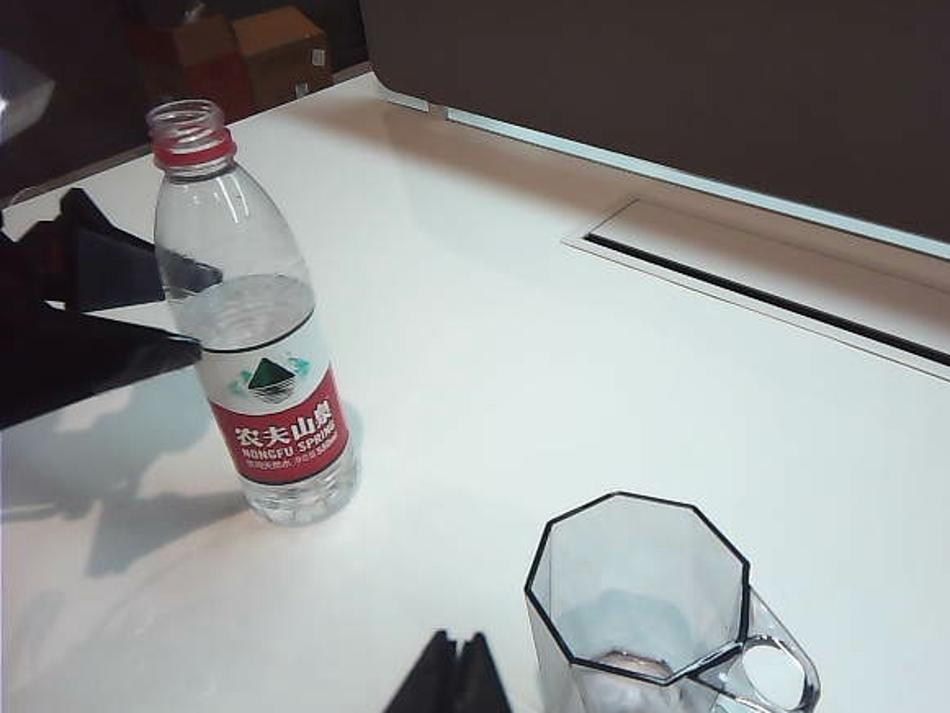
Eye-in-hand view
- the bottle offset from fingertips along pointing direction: 0.221 meters
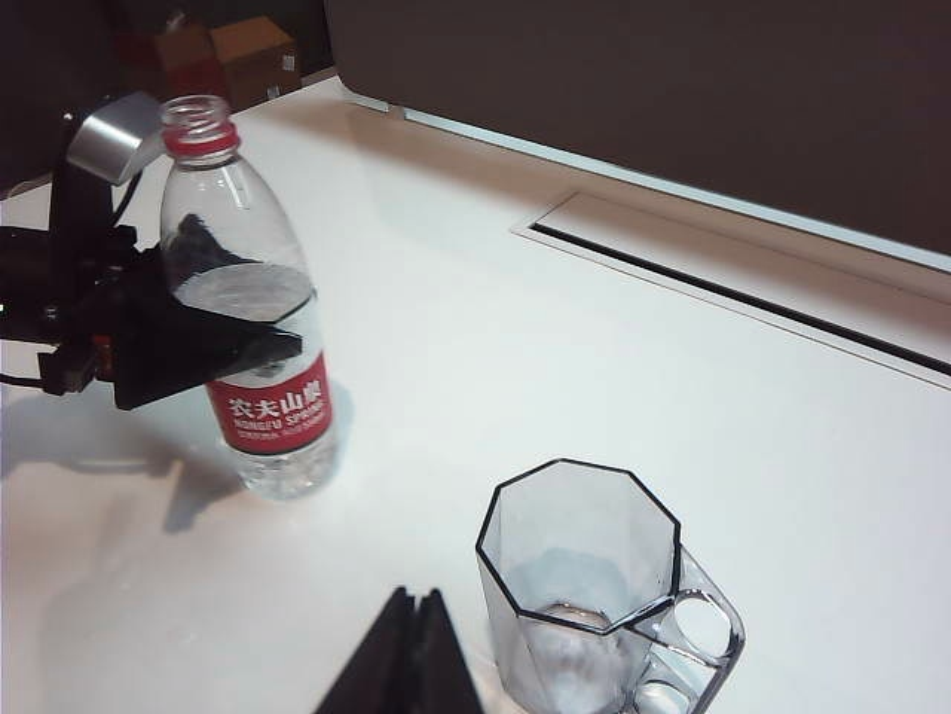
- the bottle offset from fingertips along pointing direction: 0.228 meters
